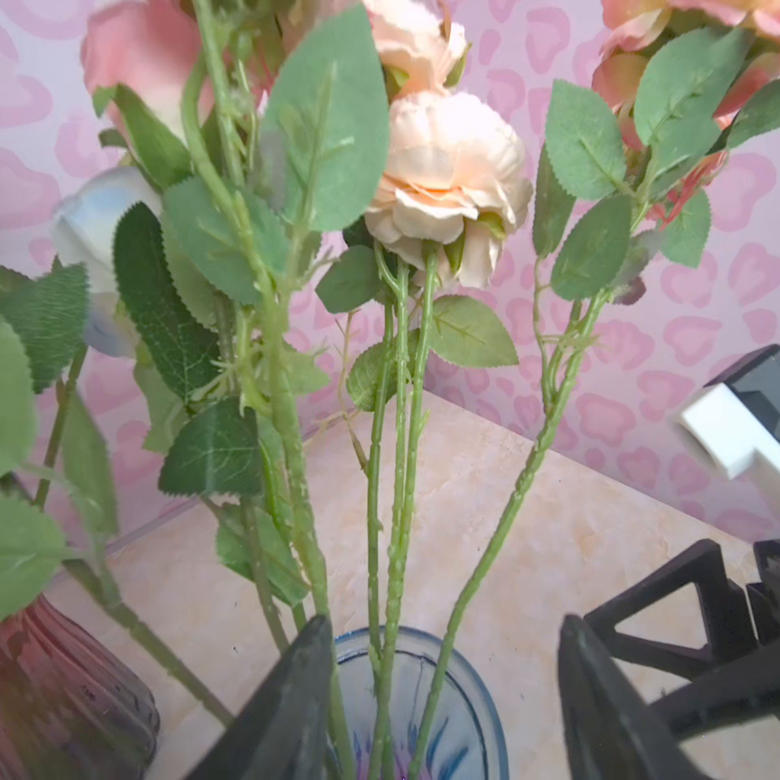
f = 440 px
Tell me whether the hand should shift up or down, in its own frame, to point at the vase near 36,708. down
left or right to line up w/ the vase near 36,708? left
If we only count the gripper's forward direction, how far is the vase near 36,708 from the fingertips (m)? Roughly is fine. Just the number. 0.10
